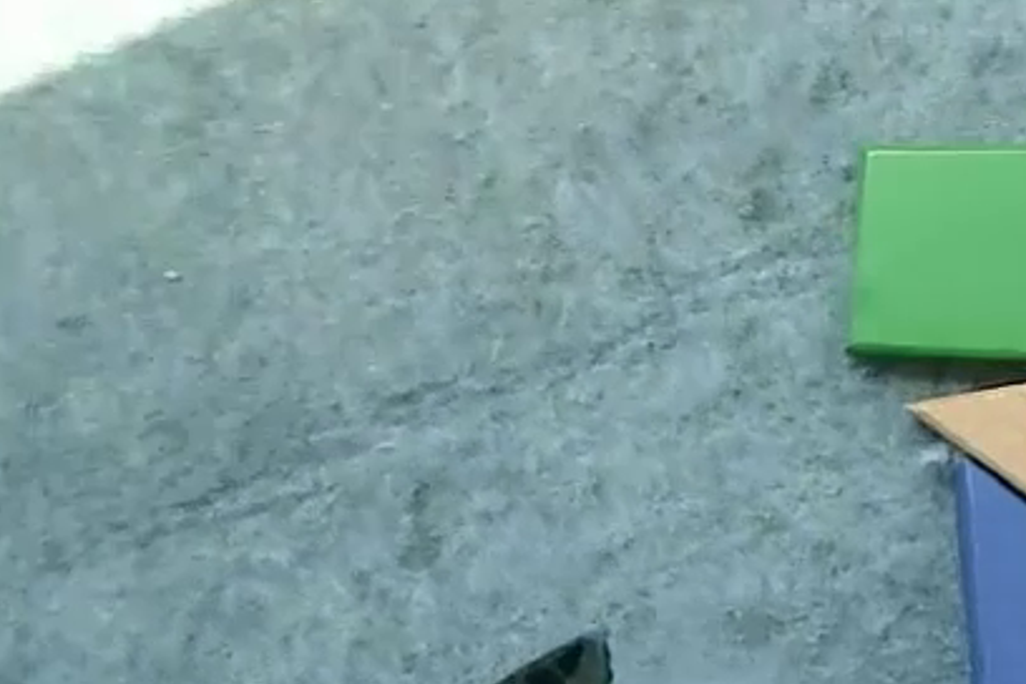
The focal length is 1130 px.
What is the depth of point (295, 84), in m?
0.22
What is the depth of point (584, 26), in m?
0.21
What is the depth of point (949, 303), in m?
0.19
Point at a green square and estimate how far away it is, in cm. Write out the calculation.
Location: (959, 225)
Edge pixels: (957, 355), (963, 149)
Size in the image = sqrt((963 - 957)^2 + (355 - 149)^2) = 206 px
True size ≈ 3.4 cm
Distance from the camera = focal length * true size / size in the image = 1130 * 3.4 / 206 = 18.7 cm
